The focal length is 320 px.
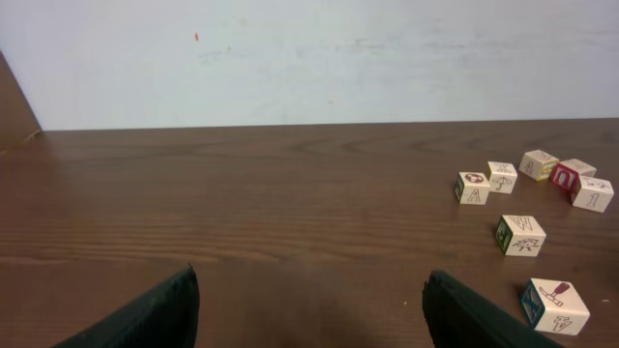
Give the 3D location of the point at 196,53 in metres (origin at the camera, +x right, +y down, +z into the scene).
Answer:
(-0.199, -0.210, 0.541)

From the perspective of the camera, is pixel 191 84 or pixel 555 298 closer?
pixel 555 298

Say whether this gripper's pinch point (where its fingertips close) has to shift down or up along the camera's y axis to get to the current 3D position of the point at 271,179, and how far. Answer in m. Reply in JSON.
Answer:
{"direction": "up", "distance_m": 0.027}

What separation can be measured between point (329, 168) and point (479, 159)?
0.231 meters

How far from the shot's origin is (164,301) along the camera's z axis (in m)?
0.077

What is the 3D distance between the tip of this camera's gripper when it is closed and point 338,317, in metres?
0.194

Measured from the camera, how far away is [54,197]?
431 mm

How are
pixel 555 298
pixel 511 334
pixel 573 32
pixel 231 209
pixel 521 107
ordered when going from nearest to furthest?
1. pixel 511 334
2. pixel 555 298
3. pixel 231 209
4. pixel 573 32
5. pixel 521 107

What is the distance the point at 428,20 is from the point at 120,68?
0.539m

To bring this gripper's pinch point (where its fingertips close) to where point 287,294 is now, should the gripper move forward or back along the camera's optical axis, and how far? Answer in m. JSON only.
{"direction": "forward", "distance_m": 0.193}

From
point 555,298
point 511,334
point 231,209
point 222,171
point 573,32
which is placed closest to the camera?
point 511,334

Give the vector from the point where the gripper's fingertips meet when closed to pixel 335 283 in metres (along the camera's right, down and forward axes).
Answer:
(0.023, 0.069, 0.201)

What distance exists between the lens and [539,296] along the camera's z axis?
24.4 cm

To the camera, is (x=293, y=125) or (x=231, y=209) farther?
(x=293, y=125)

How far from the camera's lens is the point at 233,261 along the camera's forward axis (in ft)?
1.058

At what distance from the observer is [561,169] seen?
15.83 inches

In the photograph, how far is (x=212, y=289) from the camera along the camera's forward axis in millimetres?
294

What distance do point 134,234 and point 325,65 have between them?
39.5cm

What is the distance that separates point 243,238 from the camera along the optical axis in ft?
1.153

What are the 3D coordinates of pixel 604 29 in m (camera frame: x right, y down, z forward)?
(0.480, -0.239, 0.512)

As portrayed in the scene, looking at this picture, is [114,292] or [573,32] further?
[573,32]

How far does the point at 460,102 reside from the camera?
0.581 m

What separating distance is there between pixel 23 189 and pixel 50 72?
0.245 meters

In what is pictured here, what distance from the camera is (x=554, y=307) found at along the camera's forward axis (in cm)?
23.4

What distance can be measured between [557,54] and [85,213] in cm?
76.8

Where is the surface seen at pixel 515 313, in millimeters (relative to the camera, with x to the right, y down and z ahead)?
(173, 118, 264)

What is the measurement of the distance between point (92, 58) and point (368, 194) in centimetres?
53.4
